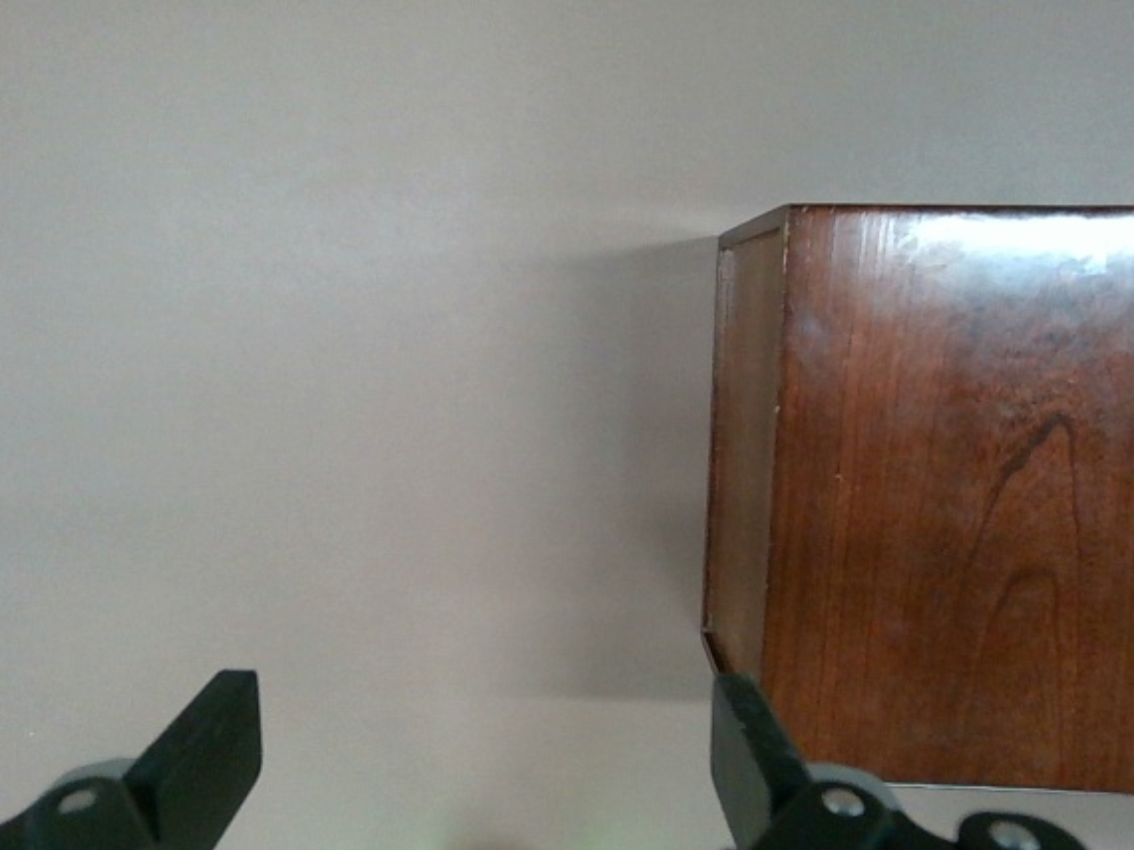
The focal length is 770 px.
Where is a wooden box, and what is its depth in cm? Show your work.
Pixel: (936, 572)
Opposite edges: (932, 780), (940, 207)
Size in pixels = √((940 − 932)² + (780 − 207)²) = 573 px
True size ≈ 33.8 cm
Depth = focal length × true size / size in pixels = 770 × 33.8 / 573 = 45.4 cm
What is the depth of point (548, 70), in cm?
62.0
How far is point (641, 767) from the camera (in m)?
0.70
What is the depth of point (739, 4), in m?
0.60
